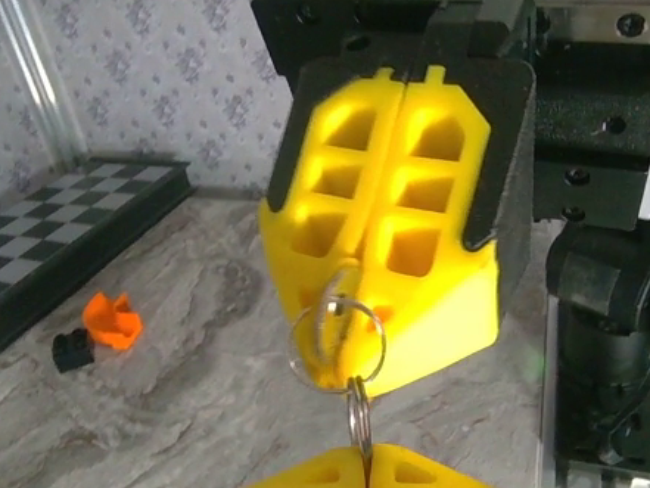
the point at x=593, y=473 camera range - 381 millimetres
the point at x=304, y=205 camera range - 123 millimetres
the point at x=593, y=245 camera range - 369 millimetres
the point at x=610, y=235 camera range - 367 millimetres
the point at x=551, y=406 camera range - 435 millimetres
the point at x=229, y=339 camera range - 550 millimetres
